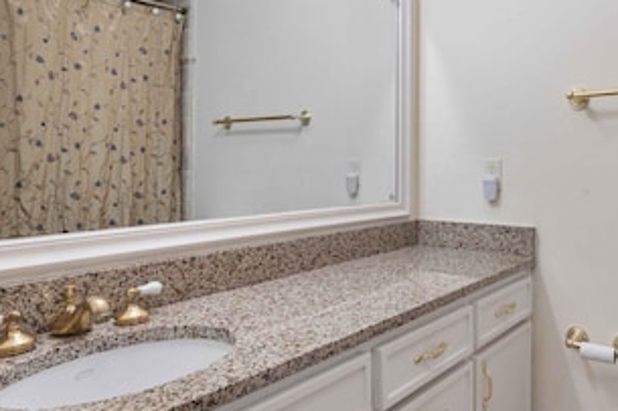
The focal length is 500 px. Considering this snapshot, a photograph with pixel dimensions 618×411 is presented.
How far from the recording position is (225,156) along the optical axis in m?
1.49

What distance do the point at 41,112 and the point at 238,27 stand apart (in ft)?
1.80

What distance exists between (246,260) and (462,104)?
3.19 feet

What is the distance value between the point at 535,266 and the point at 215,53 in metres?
1.23

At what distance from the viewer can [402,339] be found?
113 centimetres

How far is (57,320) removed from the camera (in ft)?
3.67

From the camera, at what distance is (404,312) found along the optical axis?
1107 millimetres

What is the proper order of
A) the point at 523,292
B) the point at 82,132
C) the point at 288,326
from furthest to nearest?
the point at 523,292 → the point at 82,132 → the point at 288,326

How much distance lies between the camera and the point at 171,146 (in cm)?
140

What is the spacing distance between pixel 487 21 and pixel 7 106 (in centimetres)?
143

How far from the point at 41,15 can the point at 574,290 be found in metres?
1.64

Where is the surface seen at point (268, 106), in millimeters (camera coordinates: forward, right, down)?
(1606, -105, -314)

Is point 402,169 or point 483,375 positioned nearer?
point 483,375

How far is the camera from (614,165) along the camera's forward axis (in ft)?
4.66

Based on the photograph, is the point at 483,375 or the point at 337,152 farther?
the point at 337,152

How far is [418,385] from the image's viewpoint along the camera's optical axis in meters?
1.17

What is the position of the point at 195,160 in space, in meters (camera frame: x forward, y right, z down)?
(1.43, -0.28, -0.13)

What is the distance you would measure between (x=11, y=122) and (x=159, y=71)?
0.34m

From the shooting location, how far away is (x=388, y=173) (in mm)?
1907

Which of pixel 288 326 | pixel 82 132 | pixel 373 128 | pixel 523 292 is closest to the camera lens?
pixel 288 326

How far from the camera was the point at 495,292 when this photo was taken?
57.3 inches

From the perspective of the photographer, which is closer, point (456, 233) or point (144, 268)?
point (144, 268)

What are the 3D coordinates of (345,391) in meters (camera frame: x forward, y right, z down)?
(1.02, 0.08, 0.36)
